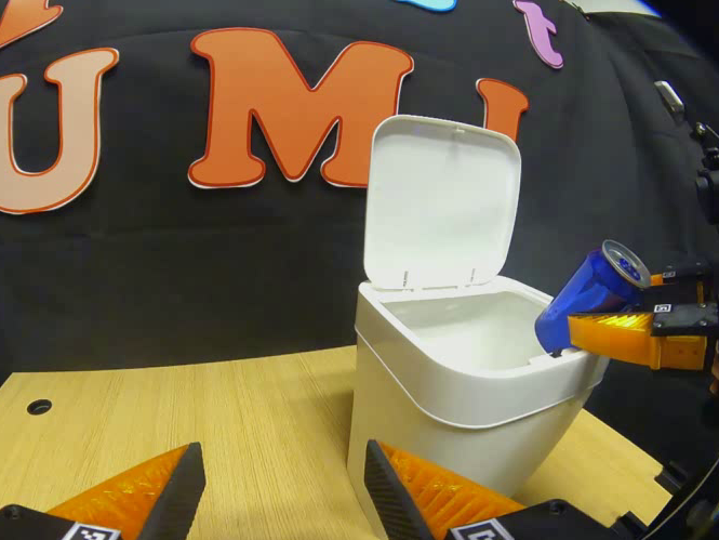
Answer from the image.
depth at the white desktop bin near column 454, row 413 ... 0.20m
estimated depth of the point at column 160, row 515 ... 0.06m
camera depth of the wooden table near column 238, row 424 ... 0.49m
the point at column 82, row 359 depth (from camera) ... 0.46m
